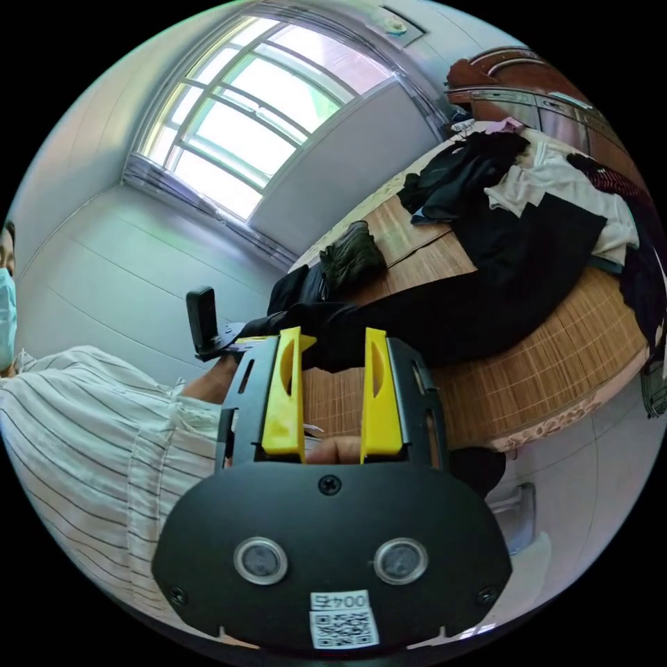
- What is the depth value of the point at x=397, y=238?
[A] 0.5 m
[B] 2.1 m
[C] 1.1 m
[D] 4.0 m
- C
- Looking at this photo, is the point at x=173, y=356 or the point at x=196, y=200 farther from where the picture was taken?
[A] the point at x=196, y=200
[B] the point at x=173, y=356
- A
- How far apart, point to point, are the point at x=185, y=211 and the point at x=237, y=309?
[A] 0.9 m
[B] 1.8 m
[C] 0.4 m
- B
- Looking at this photo, is the point at x=185, y=211 farther from the camera than the point at x=417, y=220?
[A] No
[B] Yes
- B
- Find the depth of the point at x=278, y=180.
[A] 2.0 m
[B] 17.6 m
[C] 8.5 m
[D] 4.1 m
- A
- Find the depth of the point at x=237, y=309.
[A] 1.7 m
[B] 2.4 m
[C] 1.2 m
- B
